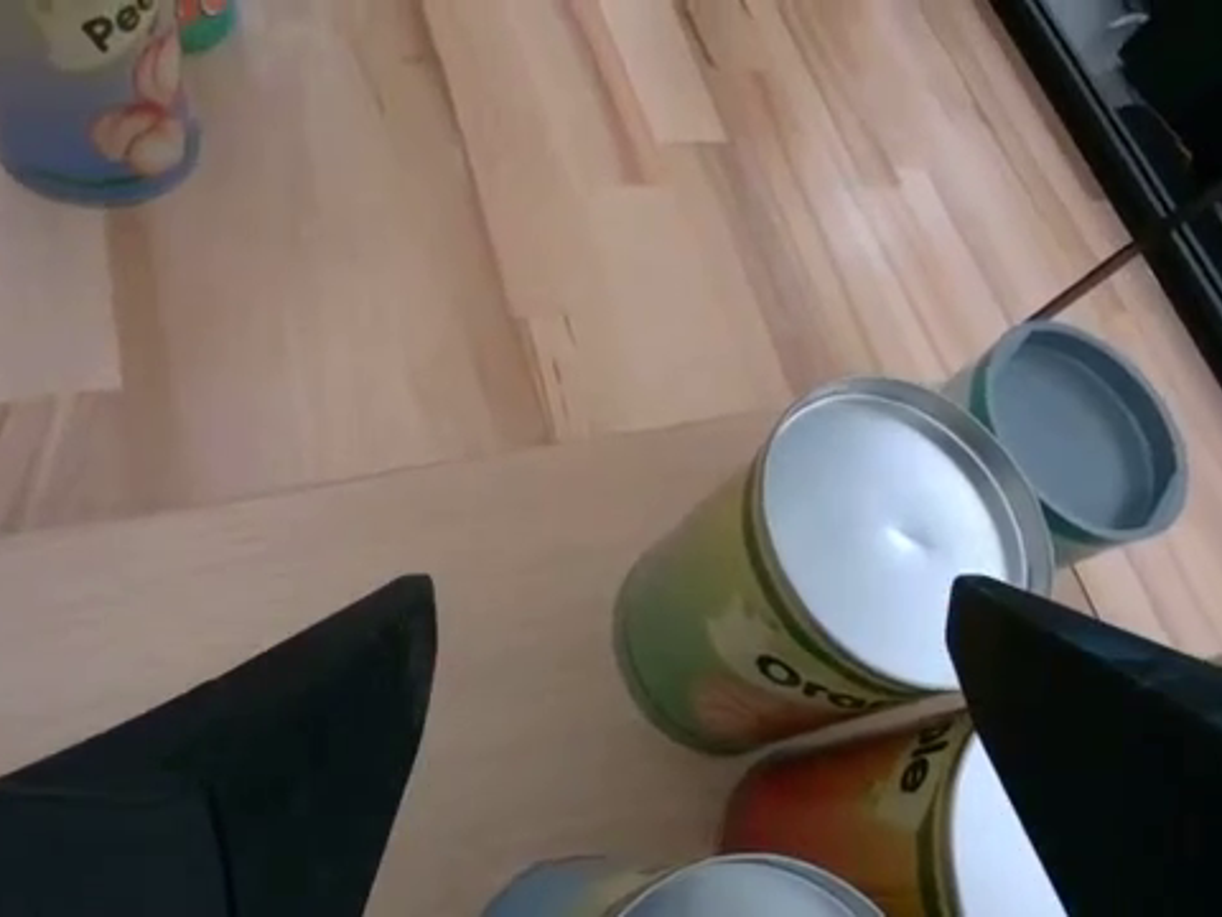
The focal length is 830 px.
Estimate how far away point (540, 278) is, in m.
0.34
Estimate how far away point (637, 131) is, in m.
0.40
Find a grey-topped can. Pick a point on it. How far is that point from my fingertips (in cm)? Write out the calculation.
Where the fingertips would meet: at (709, 606), depth ≈ 10.9 cm
Grey-topped can: at (1055, 393), depth ≈ 22.6 cm
Ahead = object depth - fingertip depth = 22.6 - 10.9 = 11.7 cm
Right of the fingertips ≈ 10.7 cm
Down from the fingertips ≈ -3.8 cm
Total distance = √(ahead² + right² + down²) = √(11.7² + 10.7² + (-3.8)²) = 16.3 cm
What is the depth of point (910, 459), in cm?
17.4
